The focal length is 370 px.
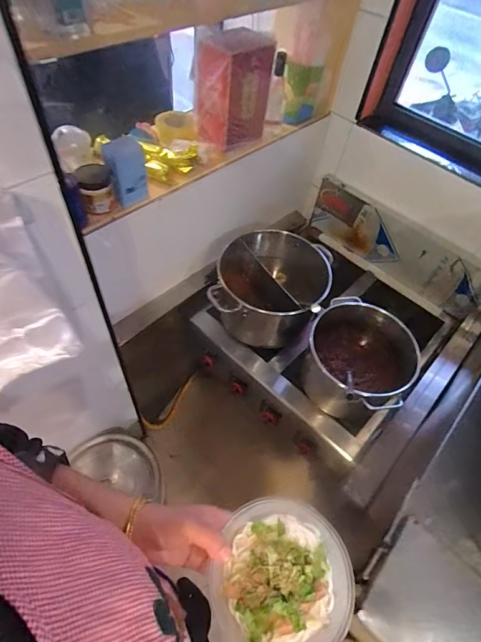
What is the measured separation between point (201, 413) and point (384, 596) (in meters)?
0.955

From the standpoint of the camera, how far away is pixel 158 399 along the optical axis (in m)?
1.468

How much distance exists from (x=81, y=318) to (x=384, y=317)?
0.803 meters

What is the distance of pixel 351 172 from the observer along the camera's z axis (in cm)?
136.4

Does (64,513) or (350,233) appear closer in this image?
(64,513)

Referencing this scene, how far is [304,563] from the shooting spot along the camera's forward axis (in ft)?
1.294

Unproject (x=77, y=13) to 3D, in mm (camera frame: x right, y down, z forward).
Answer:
(-243, -459, 553)

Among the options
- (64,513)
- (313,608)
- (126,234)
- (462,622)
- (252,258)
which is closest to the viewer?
(64,513)

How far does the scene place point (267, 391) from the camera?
1.250 metres

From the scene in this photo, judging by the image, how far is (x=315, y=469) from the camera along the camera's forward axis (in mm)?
1168

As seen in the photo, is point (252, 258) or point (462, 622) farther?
point (252, 258)

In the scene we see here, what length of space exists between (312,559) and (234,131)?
100.0cm

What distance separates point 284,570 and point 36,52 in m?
0.795

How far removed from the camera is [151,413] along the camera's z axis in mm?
1473

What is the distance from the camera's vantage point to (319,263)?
117.6 cm

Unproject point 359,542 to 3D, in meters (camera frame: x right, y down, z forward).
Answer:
(0.232, 0.431, 0.721)

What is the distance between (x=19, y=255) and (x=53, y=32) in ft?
1.222

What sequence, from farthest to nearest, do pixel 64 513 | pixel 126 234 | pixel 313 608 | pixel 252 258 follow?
pixel 126 234, pixel 252 258, pixel 313 608, pixel 64 513

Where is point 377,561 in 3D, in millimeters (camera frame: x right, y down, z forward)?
(220, 385, 593)

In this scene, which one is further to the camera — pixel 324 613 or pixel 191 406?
pixel 191 406

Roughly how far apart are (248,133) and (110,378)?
2.561 ft

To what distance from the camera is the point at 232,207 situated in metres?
1.475

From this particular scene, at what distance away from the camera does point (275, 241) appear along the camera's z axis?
4.006 feet
